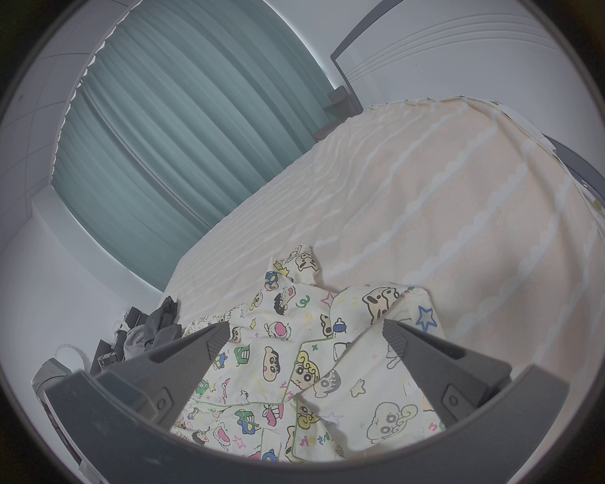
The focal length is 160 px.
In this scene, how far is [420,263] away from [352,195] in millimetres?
214

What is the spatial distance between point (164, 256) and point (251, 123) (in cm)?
190.6

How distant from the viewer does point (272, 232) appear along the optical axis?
0.516 m

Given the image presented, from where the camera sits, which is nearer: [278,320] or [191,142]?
[278,320]

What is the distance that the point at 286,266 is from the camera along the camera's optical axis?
12.75 inches

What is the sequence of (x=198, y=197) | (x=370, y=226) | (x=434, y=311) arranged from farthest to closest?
(x=198, y=197), (x=370, y=226), (x=434, y=311)

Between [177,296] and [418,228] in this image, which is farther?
[177,296]

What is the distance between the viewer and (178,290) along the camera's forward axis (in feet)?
2.646

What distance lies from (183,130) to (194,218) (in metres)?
0.847

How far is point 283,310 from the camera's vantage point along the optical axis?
9.67 inches

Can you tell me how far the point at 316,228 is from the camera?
0.376 meters

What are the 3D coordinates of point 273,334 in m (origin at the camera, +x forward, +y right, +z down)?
(0.257, -0.049, 0.159)

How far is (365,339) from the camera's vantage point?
173 mm

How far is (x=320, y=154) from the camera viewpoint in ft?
2.046

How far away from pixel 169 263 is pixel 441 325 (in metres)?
2.588

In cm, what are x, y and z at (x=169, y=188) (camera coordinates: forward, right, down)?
(125.7, -126.6, -51.2)

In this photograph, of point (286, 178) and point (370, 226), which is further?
point (286, 178)

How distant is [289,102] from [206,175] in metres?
0.945

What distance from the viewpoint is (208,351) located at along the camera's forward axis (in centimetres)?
6.6

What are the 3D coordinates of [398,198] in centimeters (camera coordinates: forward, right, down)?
(22.6, 14.9, -6.7)

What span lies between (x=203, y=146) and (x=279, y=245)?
51.81 inches

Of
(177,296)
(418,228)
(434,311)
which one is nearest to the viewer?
(434,311)

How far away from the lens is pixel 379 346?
15.8cm
